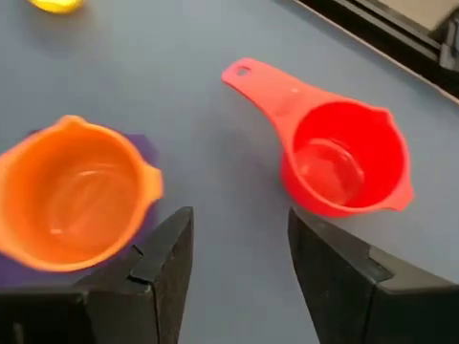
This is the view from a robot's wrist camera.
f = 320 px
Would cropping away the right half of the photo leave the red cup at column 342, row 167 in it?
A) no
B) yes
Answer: A
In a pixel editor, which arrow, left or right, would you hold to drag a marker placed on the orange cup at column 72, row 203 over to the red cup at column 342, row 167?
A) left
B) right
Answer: B
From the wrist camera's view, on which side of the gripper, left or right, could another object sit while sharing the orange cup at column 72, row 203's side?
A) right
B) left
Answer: B
